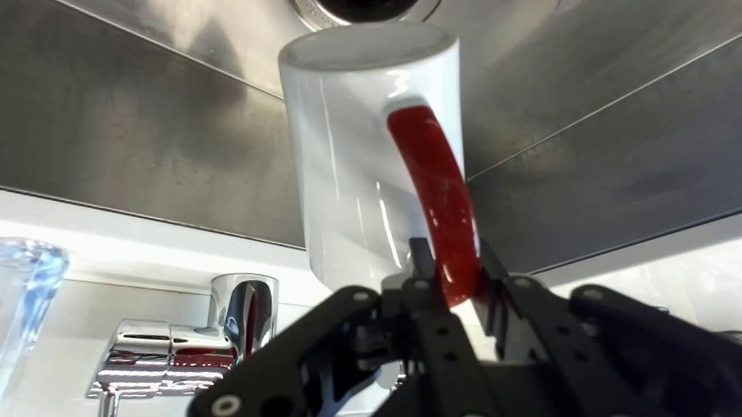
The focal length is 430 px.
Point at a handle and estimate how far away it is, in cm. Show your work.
Pixel: (415, 131)
Opposite edges: (423, 208), (468, 193)
Apparent size = √((468 − 423)² + (208 − 193)²) = 47 px
Physical size ≈ 1.6 cm
Distance = focal length × physical size / apparent size = 430 × 1.6 / 47 = 14.6 cm
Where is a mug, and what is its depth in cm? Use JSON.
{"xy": [369, 74], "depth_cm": 14.9}
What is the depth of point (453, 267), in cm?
14.3
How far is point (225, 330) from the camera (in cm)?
31.3
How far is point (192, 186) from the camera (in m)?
0.311
